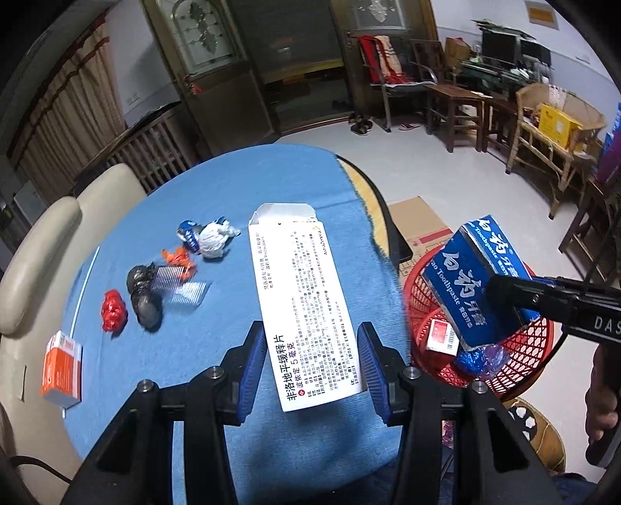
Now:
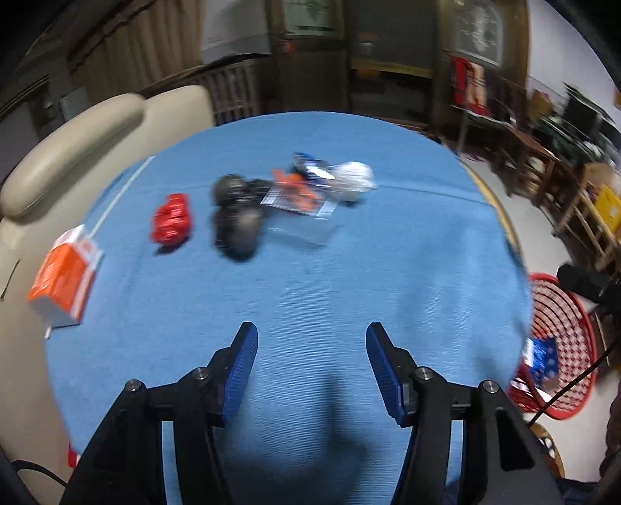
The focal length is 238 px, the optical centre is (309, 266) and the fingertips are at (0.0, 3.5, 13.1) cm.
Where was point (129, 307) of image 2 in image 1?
[104, 380]
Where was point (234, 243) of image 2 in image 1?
[143, 323]
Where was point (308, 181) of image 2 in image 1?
[188, 250]
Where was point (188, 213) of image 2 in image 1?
[119, 304]
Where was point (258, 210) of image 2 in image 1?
[149, 295]
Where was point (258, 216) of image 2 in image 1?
[149, 300]
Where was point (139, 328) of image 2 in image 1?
[112, 393]
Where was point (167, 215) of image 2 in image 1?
[107, 310]
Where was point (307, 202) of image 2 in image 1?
[186, 271]
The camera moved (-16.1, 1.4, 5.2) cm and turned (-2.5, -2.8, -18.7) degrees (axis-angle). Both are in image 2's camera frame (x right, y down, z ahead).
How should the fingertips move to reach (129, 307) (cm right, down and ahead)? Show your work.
In image 1: (104, 380)
Lens distortion: too large to triangulate
Depth ≈ 23.1 cm
Right of the camera ≈ -22.4 cm
Down from the camera ≈ 5.1 cm
From the fingertips = (right, down, depth) − fingertips = (-22.4, 5.1, 23.1) − (0.0, 3.5, 13.1) = (-22.4, 1.6, 10.0) cm
If I closed now, would that point be between the fingertips? no
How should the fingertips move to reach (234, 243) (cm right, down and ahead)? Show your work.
In image 1: (143, 323)
Lens distortion: too large to triangulate
Depth ≈ 24.2 cm
Right of the camera ≈ -7.9 cm
Down from the camera ≈ -2.5 cm
From the fingertips = (right, down, depth) − fingertips = (-7.9, -2.5, 24.2) − (0.0, 3.5, 13.1) = (-7.9, -6.0, 11.1) cm
If I closed now, would that point be between the fingertips? no
